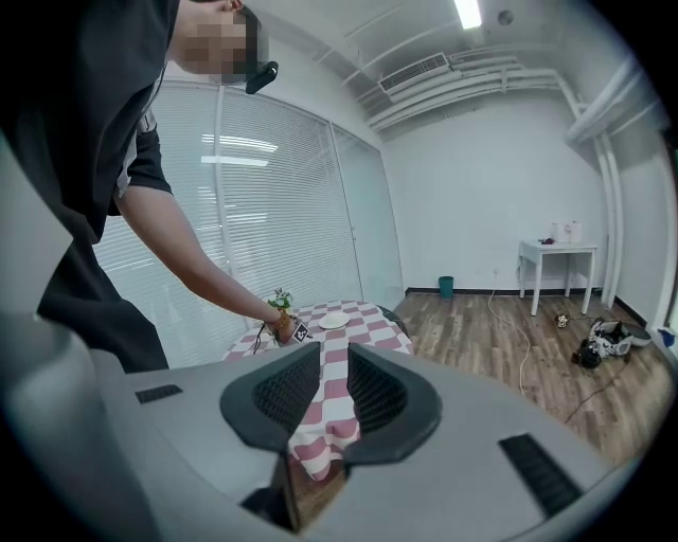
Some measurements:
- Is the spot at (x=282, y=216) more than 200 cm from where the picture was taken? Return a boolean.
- false
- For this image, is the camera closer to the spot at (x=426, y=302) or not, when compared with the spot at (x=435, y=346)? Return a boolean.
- false
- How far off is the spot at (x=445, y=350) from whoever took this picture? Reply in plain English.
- Around 117.1 cm.
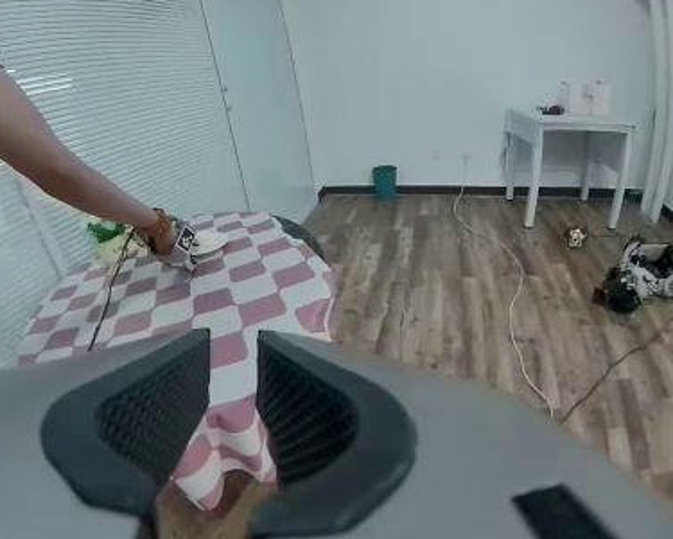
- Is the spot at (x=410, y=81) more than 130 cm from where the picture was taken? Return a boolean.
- true
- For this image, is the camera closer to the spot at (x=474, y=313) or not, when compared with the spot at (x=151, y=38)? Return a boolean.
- false
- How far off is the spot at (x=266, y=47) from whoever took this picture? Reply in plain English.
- Around 148.0 cm.
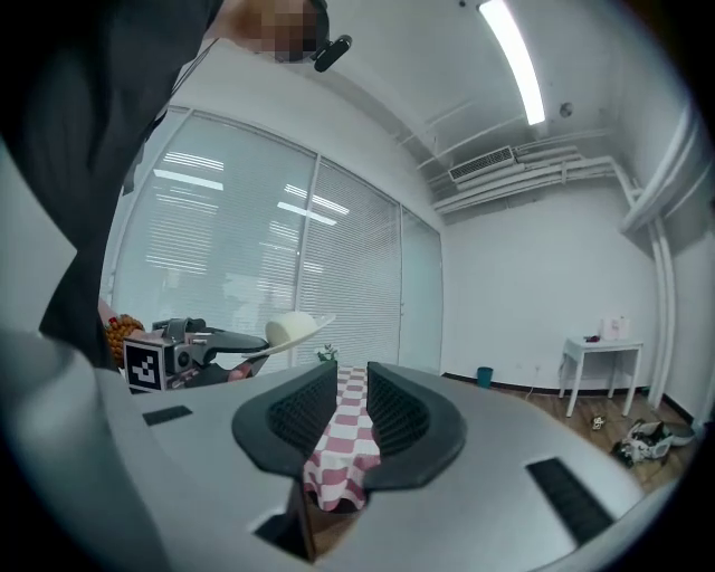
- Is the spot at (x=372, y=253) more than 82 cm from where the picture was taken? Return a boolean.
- true
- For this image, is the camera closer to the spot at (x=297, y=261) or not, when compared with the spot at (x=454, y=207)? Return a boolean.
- true
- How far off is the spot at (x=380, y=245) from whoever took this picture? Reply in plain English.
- Around 162.4 cm.
